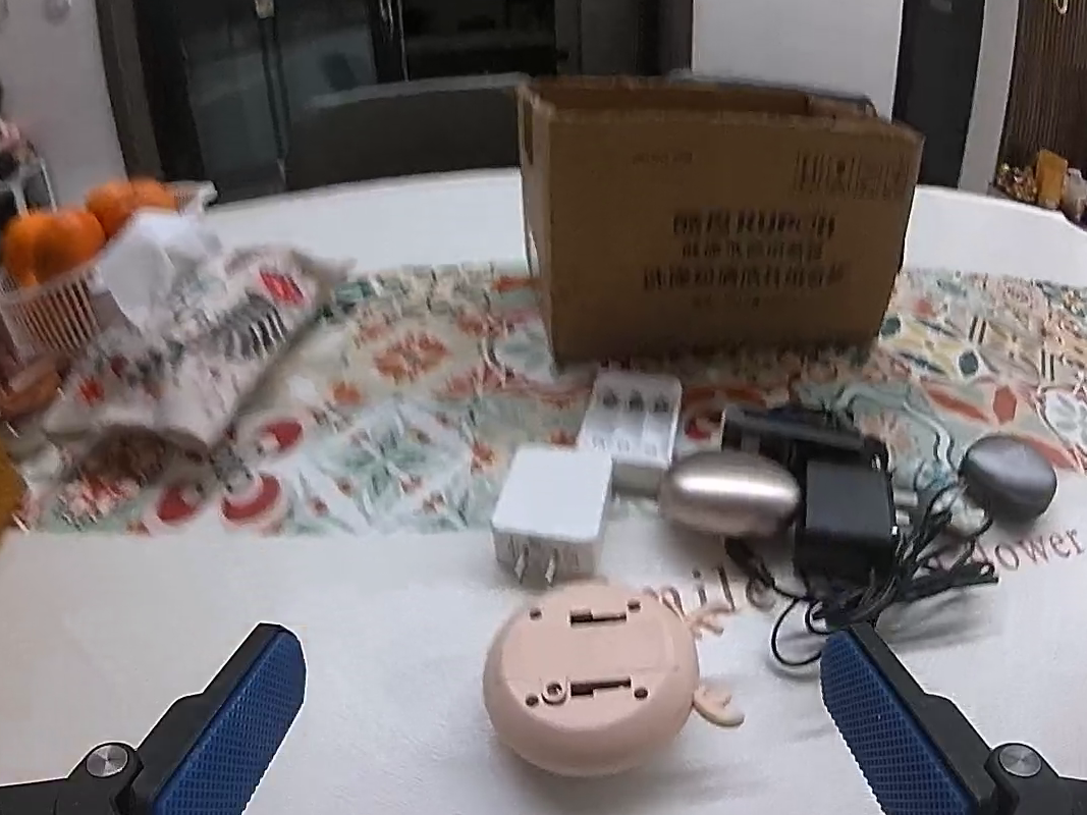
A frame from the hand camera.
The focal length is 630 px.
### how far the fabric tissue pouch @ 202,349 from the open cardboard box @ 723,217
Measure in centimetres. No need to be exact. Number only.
30

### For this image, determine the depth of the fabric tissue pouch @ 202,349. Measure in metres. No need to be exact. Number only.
0.31

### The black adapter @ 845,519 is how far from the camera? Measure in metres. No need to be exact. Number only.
0.24

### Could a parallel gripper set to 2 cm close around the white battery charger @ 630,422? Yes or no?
no

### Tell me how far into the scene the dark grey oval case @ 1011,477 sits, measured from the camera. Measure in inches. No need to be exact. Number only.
10

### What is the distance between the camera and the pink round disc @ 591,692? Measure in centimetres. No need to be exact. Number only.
18

